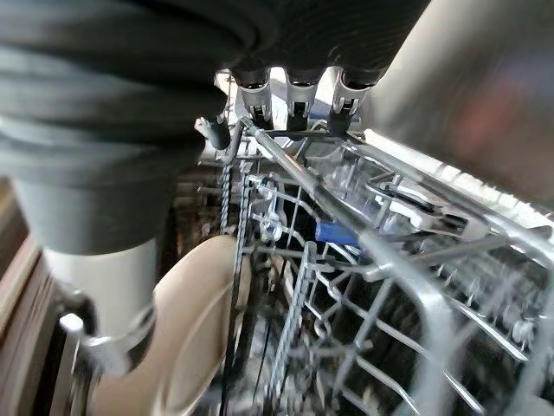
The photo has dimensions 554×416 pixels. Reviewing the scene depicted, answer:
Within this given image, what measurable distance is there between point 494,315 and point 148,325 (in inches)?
7.61

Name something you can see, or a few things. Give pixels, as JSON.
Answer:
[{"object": "beige plate", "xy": [187, 334]}]

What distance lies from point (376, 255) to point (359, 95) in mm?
93

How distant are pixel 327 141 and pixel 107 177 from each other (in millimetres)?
158

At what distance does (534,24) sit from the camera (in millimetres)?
147

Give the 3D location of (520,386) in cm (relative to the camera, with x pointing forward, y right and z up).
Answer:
(12.5, 11.9, -7.7)

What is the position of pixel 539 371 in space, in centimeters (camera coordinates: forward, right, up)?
(11.4, 11.7, -6.4)

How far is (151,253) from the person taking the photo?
7.9cm

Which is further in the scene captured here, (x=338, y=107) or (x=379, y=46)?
(x=338, y=107)

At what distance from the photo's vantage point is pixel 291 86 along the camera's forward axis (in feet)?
0.453

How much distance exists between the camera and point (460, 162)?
20.1 cm

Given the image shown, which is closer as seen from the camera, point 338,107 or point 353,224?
point 353,224

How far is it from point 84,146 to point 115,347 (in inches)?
2.64

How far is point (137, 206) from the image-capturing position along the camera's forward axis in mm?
66

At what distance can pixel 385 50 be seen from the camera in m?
0.082

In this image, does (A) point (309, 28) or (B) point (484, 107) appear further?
(B) point (484, 107)

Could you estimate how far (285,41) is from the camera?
71 millimetres

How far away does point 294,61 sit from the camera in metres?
0.081
